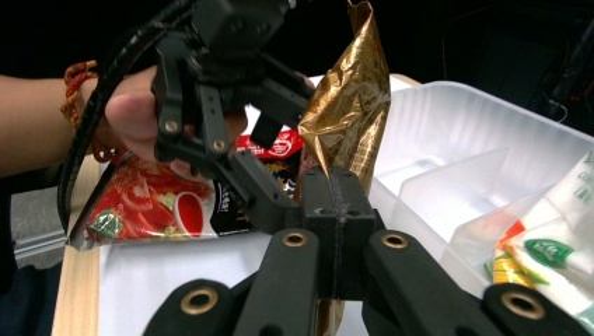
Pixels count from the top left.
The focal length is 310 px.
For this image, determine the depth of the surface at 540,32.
It's about 1.079 m away.

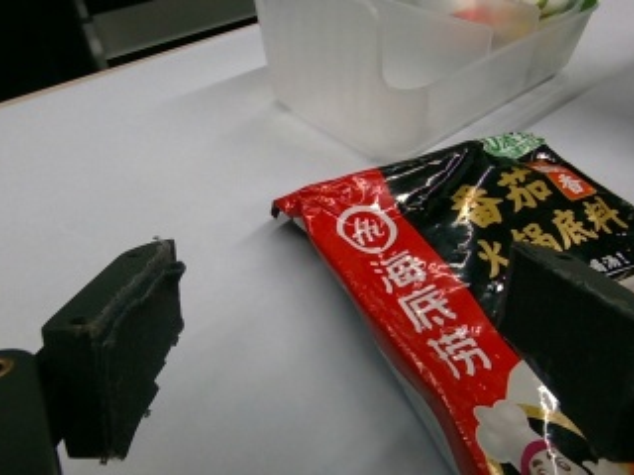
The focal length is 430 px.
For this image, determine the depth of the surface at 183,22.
It's about 1.657 m away.

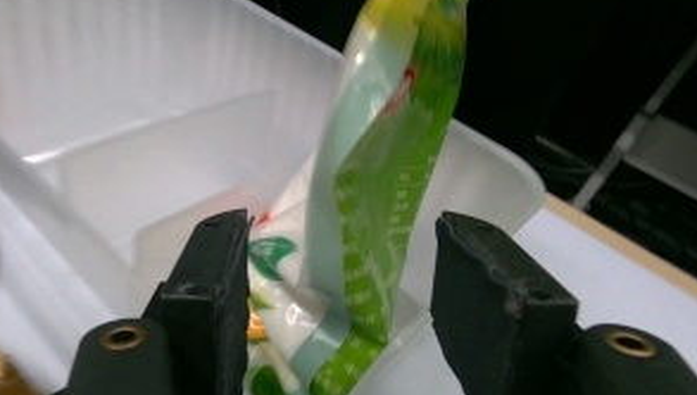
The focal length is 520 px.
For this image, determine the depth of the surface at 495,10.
It's about 1.506 m away.

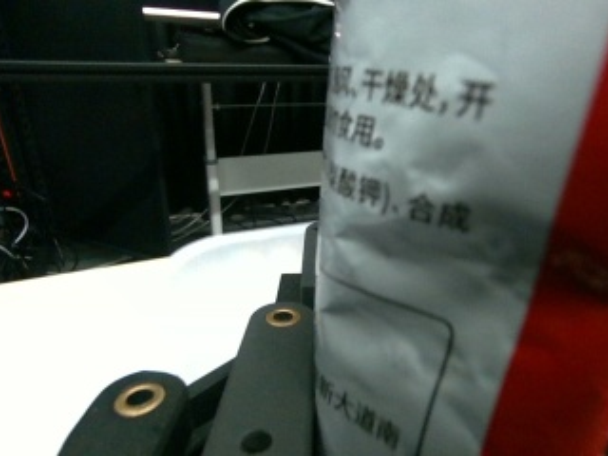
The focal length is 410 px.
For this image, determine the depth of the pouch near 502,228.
It's about 0.043 m away.

